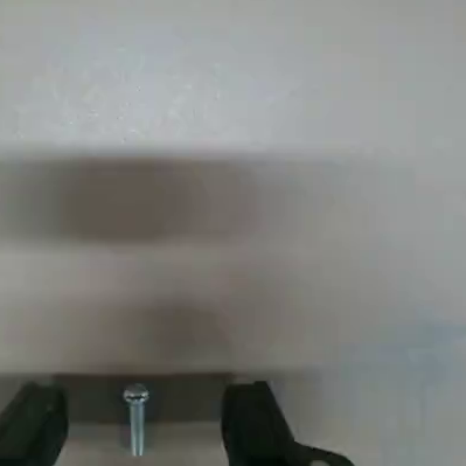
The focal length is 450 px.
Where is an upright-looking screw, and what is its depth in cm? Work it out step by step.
Location: (134, 395)
Endpoints: (136, 383), (136, 456)
Size in pixels = 456 - 383 = 73 px
Real size: about 2.9 cm
Distance = focal length * real size / size in pixels = 450 * 2.9 / 73 = 17.9 cm
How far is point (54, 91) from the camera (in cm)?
14.7
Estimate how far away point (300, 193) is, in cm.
15.7
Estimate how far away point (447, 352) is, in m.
0.171
